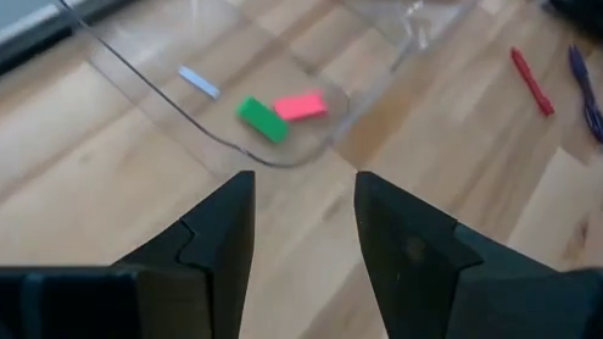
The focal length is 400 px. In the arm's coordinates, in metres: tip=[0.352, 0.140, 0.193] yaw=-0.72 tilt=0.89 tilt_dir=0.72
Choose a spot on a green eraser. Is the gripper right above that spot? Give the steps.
Green eraser: pixel (255, 114)
Going straight down, the gripper lands at: (246, 292)
Error right in the image ≈ 0.001 m
Error up in the image ≈ 0.143 m
Image right, in the arm's axes = (cos(yaw), sin(yaw)) = (cos(-0.72), sin(-0.72)) = (0.752, -0.659)
Image up, in the arm's axes = (-sin(yaw), cos(yaw)) = (0.659, 0.752)
Move = error right × image right + error up × image up = 0.001 × (0.752, -0.659) + 0.143 × (0.659, 0.752) = (0.095, 0.107) m
Target = tip + move = (0.352, 0.140) + (0.095, 0.107) = (0.447, 0.247) m
Distance to move = √(0.095² + 0.107²) = 0.143 m
Lined up (within 0.02 m)? 0.143 ≥ 0.02, so no
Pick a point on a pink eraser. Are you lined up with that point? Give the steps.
Pink eraser: pixel (295, 107)
Going straight down, the gripper lands at: (246, 292)
Error right in the image ≈ 0.037 m
Error up in the image ≈ 0.153 m
Image right, in the arm's axes = (cos(yaw), sin(yaw)) = (cos(-0.72), sin(-0.72)) = (0.752, -0.659)
Image up, in the arm's axes = (-sin(yaw), cos(yaw)) = (0.659, 0.752)
Move = error right × image right + error up × image up = 0.037 × (0.752, -0.659) + 0.153 × (0.659, 0.752) = (0.129, 0.091) m
Target = tip + move = (0.352, 0.140) + (0.129, 0.091) = (0.481, 0.231) m
Distance to move = √(0.129² + 0.091²) = 0.158 m
Lined up (within 0.02 m)? 0.158 ≥ 0.02, so no
